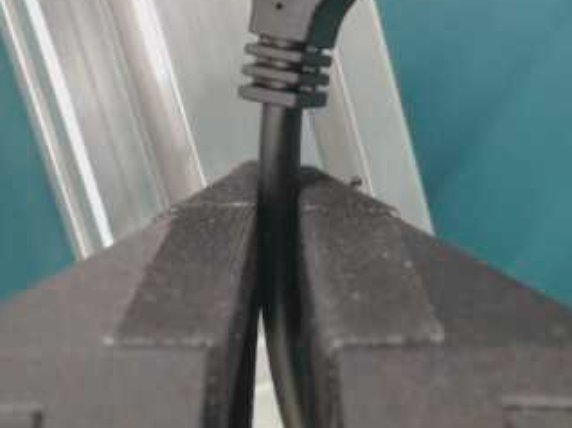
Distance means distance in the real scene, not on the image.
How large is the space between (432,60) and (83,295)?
0.152m

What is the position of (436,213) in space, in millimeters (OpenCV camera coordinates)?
(32, 0, 249)

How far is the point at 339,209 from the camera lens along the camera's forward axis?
0.433ft

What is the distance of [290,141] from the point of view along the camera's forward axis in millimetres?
134

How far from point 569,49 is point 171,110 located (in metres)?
0.106

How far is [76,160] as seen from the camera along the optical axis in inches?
7.38

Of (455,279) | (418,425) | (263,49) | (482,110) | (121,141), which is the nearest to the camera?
(418,425)

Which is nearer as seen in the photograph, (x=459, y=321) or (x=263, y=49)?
(x=459, y=321)

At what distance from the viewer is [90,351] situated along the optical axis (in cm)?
9.3

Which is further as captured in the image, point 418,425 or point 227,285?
point 227,285

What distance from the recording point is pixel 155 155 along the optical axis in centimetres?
19.3

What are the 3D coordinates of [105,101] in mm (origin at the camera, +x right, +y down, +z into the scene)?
(-29, -18, 186)

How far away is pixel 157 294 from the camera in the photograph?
106 millimetres

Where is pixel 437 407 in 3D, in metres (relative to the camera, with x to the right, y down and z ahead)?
(0.011, 0.014, 0.085)

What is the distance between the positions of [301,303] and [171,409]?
4.8cm

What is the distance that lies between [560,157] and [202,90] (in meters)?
0.100

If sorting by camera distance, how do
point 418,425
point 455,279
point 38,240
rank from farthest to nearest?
1. point 38,240
2. point 455,279
3. point 418,425

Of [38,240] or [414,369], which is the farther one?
[38,240]

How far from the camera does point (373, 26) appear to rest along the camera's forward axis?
20.4cm

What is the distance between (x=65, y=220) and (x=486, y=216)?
9.4 cm

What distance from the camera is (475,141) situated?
0.251 meters

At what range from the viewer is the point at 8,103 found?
20.6 centimetres
